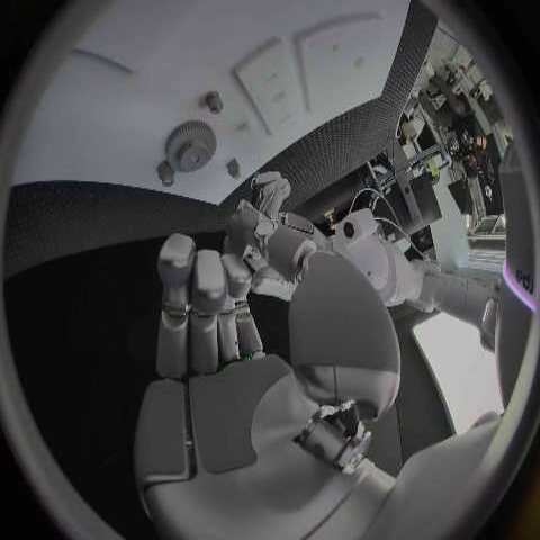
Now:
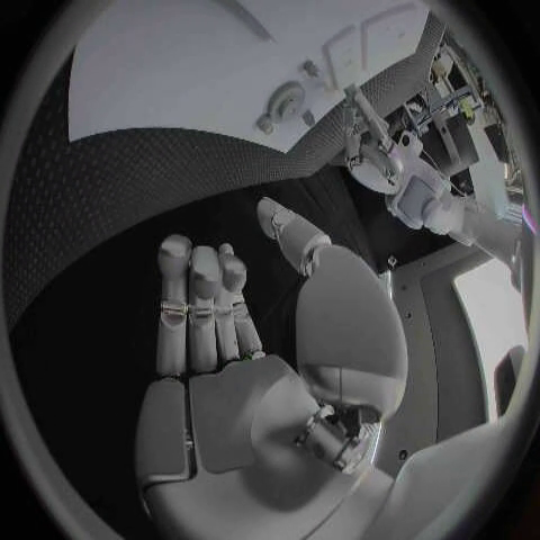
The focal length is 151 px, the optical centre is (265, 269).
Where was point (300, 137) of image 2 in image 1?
[235, 189]
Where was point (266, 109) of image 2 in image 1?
[164, 155]
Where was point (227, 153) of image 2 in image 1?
[133, 202]
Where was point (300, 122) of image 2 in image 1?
[225, 172]
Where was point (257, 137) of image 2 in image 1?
[166, 187]
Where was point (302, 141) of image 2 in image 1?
[237, 193]
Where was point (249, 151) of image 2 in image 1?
[162, 201]
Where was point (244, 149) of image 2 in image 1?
[154, 198]
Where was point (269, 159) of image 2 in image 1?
[196, 210]
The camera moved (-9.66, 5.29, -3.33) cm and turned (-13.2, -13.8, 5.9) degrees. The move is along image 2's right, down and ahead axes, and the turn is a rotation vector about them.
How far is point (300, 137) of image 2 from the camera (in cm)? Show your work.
Same point in image 1: (235, 189)
Lens distortion: too large to triangulate
Depth ≈ 30.5 cm
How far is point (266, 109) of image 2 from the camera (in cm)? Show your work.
Same point in image 1: (164, 155)
Lens distortion: too large to triangulate
Depth ≈ 16.8 cm
